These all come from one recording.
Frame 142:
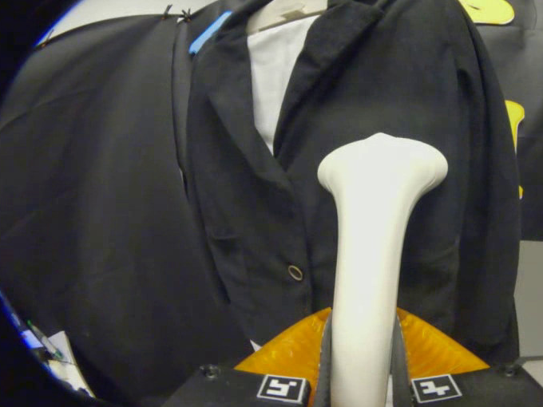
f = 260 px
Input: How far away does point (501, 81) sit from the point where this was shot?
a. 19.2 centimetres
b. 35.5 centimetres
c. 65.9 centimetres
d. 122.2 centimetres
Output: b. 35.5 centimetres
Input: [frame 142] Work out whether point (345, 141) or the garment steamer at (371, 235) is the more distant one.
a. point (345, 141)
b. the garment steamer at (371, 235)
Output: a. point (345, 141)
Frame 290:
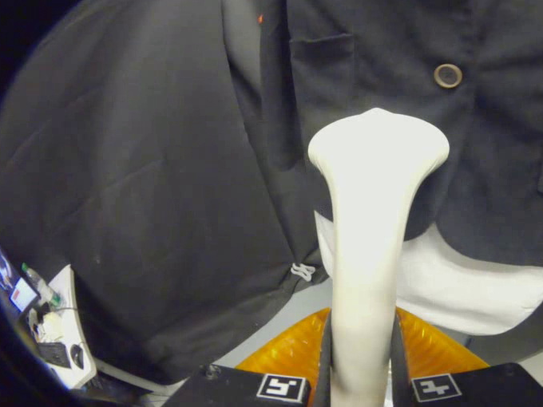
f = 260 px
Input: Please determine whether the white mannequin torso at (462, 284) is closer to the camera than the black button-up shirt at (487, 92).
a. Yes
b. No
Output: b. No
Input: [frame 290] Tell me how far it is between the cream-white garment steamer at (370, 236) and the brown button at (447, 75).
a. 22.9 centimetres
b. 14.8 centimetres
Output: b. 14.8 centimetres
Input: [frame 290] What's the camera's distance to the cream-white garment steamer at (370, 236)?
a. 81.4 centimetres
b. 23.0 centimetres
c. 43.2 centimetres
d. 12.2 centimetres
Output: d. 12.2 centimetres
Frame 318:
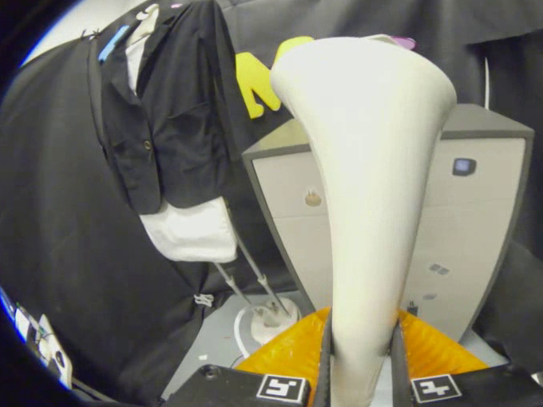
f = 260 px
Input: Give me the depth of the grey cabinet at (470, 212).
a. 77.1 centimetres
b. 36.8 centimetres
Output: b. 36.8 centimetres
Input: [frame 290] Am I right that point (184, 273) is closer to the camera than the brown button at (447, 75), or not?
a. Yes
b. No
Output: b. No
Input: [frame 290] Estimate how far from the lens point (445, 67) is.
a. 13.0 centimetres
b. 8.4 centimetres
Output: a. 13.0 centimetres
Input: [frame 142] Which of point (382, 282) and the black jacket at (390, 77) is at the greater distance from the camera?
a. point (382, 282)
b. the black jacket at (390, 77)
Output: b. the black jacket at (390, 77)
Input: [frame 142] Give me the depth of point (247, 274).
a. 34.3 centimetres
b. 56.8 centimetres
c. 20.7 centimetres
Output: a. 34.3 centimetres
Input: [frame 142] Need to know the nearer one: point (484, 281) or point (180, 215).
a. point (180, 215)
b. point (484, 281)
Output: b. point (484, 281)
